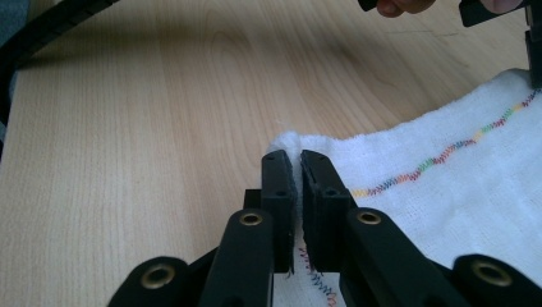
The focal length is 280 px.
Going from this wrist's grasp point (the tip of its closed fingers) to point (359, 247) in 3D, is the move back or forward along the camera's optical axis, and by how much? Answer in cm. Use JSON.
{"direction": "back", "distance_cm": 5.1}

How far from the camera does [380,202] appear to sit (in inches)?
6.13

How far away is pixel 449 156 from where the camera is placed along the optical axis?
181mm

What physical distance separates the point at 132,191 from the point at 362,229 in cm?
12.0

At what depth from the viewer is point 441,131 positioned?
0.614ft

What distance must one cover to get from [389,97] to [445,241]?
0.113m

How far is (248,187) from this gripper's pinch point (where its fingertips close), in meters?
0.049

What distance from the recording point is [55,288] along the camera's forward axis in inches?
4.51

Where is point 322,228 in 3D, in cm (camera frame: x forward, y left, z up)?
(7.6, -1.4, -2.0)

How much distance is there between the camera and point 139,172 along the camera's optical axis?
0.148 m

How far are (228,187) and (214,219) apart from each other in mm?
19

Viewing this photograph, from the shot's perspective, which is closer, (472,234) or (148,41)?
(472,234)

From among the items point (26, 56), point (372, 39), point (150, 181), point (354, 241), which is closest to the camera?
point (354, 241)

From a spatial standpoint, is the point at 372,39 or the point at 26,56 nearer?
the point at 26,56

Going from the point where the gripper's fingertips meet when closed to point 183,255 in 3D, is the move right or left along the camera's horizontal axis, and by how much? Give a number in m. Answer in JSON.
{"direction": "left", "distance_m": 0.050}

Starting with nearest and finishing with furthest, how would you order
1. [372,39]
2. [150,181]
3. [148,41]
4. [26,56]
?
[150,181]
[26,56]
[148,41]
[372,39]

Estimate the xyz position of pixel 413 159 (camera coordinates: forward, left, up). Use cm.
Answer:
(17.6, -9.1, -0.4)

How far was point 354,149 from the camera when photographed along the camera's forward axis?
170 millimetres

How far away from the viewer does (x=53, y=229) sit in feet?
0.413

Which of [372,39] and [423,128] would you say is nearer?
[423,128]

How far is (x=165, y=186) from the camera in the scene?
146 mm

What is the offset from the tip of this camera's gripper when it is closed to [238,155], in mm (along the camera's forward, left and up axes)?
(52, 28, 5)

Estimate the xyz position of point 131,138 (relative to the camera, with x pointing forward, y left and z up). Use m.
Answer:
(0.157, 0.079, 0.008)

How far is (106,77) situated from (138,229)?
0.105 meters

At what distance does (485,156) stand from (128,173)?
22.3cm

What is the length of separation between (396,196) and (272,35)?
0.159 meters

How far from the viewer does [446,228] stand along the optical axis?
157 millimetres
